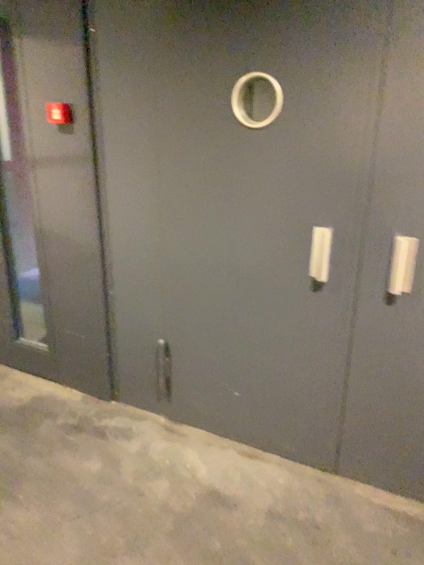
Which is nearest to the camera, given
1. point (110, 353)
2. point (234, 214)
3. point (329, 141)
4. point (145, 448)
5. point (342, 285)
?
point (329, 141)

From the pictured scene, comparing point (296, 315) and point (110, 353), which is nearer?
point (296, 315)

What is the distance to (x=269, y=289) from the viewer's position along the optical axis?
1.99 metres

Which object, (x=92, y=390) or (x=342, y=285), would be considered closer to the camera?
(x=342, y=285)

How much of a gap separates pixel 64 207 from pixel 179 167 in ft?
2.25

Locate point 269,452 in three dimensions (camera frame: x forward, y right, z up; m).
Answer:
(2.22, 0.27, -0.83)

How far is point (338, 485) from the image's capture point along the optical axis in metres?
2.02

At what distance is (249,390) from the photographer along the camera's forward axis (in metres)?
2.19

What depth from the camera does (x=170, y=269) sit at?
220cm

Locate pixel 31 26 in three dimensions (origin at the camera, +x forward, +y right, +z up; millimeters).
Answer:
(2125, -807, 1120)

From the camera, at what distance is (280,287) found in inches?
77.2

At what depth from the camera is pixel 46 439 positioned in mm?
2307

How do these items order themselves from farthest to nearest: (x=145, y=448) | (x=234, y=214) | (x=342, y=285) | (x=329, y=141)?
(x=145, y=448), (x=234, y=214), (x=342, y=285), (x=329, y=141)

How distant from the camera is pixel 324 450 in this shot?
2.10 meters

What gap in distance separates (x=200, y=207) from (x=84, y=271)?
77cm

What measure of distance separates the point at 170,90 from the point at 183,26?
0.24m

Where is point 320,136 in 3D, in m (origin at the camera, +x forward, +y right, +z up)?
(1.71, 0.39, 0.50)

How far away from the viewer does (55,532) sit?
1793mm

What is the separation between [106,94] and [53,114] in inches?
11.9

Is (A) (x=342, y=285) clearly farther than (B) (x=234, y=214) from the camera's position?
No

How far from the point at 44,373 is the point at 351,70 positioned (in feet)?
7.50

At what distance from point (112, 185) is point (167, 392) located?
1071mm

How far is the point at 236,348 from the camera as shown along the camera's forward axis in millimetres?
2152
